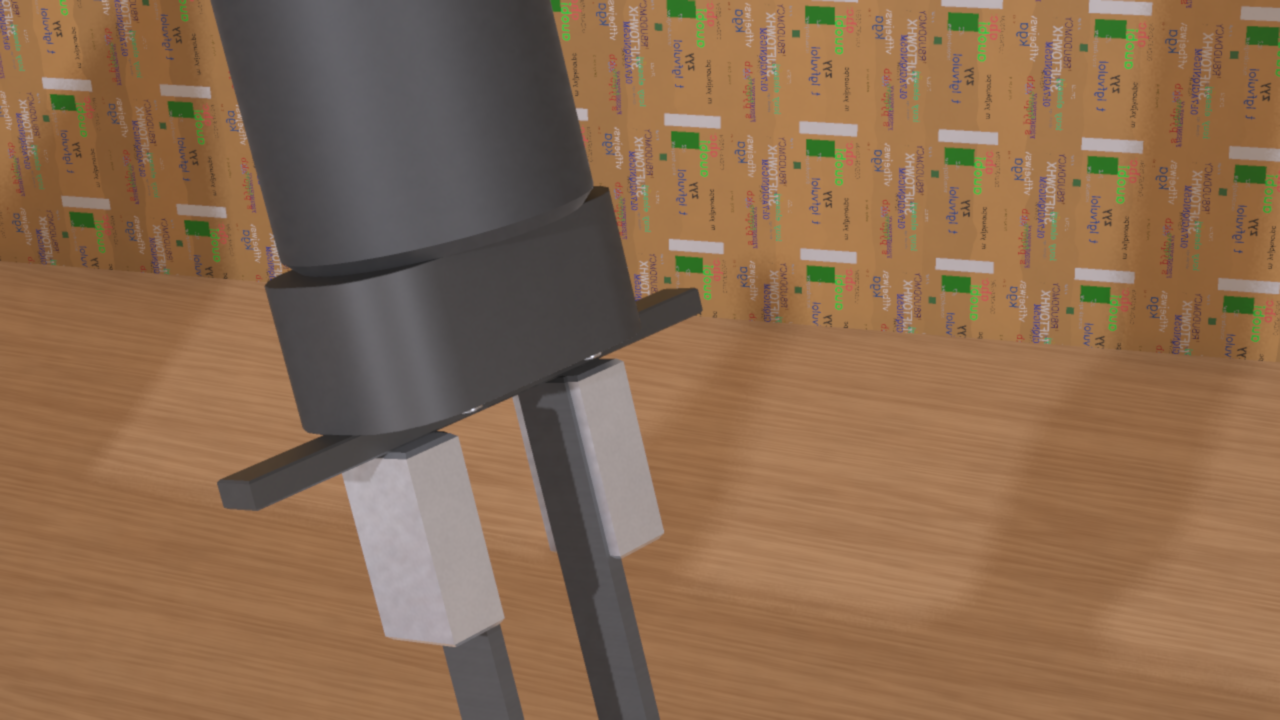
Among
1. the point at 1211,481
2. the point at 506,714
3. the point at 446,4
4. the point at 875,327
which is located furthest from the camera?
the point at 875,327

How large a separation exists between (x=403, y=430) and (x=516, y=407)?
4.7 cm

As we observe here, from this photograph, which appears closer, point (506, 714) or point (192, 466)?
point (506, 714)

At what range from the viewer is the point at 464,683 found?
48.1 centimetres

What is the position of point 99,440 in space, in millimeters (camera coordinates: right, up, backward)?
(-624, -93, -2677)

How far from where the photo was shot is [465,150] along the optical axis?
43.9 cm

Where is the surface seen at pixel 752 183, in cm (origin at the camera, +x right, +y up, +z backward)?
(13.6, 21.3, -280.5)

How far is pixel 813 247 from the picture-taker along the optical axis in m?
2.82

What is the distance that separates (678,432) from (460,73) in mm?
2210

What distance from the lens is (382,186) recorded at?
43.8 cm

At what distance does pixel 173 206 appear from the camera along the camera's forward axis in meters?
3.03

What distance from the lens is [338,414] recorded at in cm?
45.2

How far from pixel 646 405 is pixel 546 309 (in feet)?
7.35

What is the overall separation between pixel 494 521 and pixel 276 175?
6.708 feet

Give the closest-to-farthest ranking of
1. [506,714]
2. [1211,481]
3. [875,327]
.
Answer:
[506,714], [1211,481], [875,327]

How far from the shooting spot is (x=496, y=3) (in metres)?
0.44

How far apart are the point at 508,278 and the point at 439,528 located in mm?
51

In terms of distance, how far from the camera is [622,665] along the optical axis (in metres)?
0.50

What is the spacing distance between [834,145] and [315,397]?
2.33 metres

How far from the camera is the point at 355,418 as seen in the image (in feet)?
1.47

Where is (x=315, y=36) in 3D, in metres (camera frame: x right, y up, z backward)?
(-0.061, 0.060, -0.433)

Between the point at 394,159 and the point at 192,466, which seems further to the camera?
the point at 192,466
